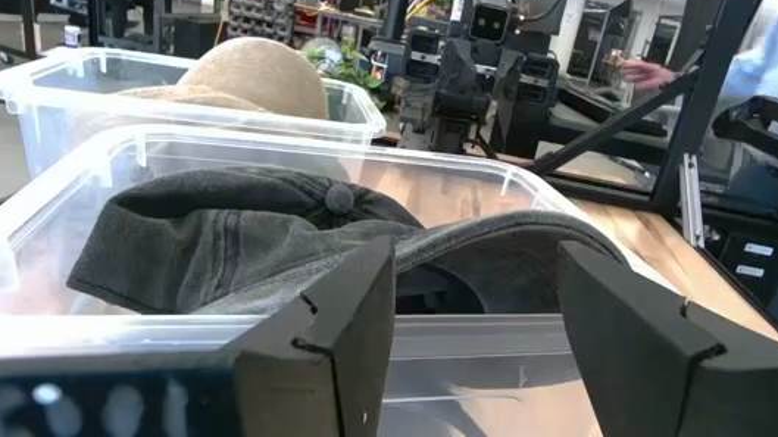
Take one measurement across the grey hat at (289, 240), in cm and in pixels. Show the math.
Physical size ≈ 20.0 cm
Endpoints: (88, 240), (609, 240)
Size in the image = 609 - 88 = 521 px
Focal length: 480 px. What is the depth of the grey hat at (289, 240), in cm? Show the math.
Distance from the camera = focal length * physical size / size in the image = 480 * 20.0 / 521 = 18.4 cm
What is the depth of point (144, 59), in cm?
42.0
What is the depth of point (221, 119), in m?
0.308
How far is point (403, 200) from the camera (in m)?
0.310
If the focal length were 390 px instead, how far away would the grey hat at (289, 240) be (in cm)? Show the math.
Distance from the camera = focal length * physical size / size in the image = 390 * 20.0 / 521 = 15.0 cm
